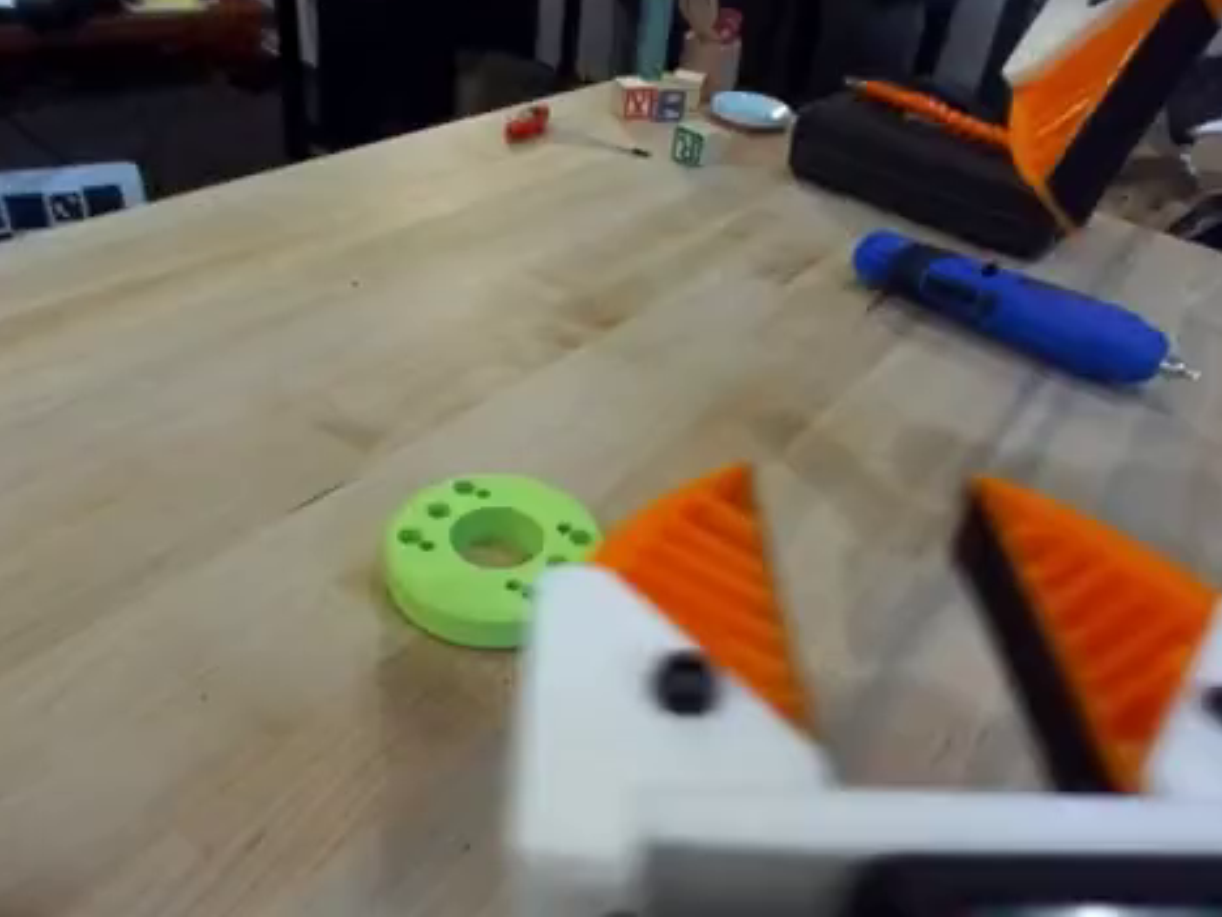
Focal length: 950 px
camera-to-green disc distance - 40.4 cm
breadth of the blue screwdriver - 4.8 cm
dist the blue screwdriver at (x=1009, y=301) to the green disc at (x=486, y=549) - 39.1 cm
